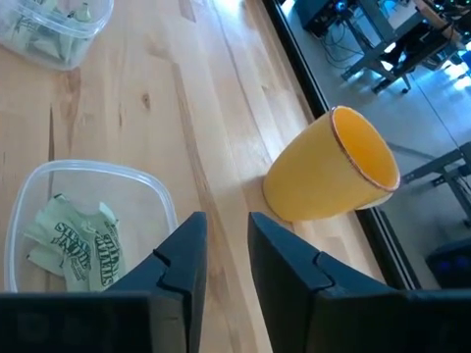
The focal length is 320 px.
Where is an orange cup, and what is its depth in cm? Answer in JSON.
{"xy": [334, 175], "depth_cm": 25.4}
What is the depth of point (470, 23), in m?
2.858
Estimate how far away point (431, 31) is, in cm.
294.1
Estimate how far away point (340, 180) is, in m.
0.254
